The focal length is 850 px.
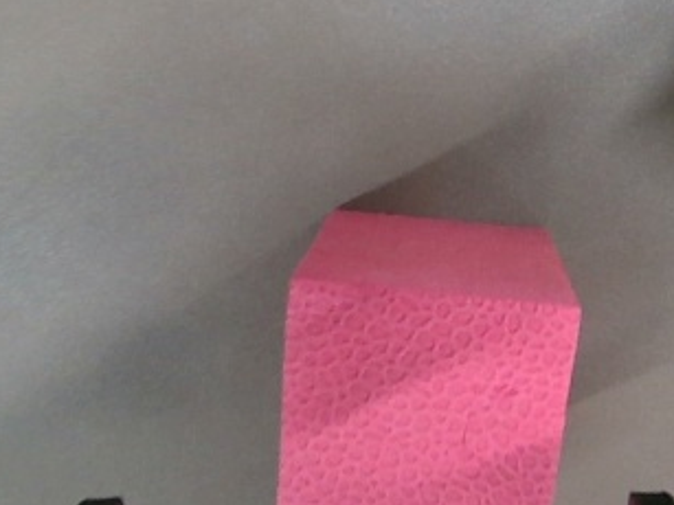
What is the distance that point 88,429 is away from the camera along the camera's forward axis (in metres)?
0.264

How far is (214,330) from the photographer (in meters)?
0.249

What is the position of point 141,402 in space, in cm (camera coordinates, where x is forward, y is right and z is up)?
(25.9, -5.6, -4.3)

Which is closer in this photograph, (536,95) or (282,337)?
(536,95)

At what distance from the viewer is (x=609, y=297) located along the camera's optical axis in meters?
0.230

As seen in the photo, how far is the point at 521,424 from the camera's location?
17.7 centimetres

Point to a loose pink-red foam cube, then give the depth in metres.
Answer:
(424,385), 0.177 metres

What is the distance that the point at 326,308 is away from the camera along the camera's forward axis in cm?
17.5

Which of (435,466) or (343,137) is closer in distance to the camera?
(435,466)

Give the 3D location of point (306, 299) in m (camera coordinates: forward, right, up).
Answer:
(0.175, -0.006, -0.009)

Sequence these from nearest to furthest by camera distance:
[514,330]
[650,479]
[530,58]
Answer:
[514,330]
[530,58]
[650,479]

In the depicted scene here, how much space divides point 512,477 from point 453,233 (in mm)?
65

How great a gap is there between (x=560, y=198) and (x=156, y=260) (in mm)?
113

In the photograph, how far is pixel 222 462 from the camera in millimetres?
261

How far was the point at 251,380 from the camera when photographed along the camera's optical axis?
25.2cm

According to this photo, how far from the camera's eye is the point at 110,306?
25.1cm

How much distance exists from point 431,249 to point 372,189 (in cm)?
3.5

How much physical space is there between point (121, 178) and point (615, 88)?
13.5 cm
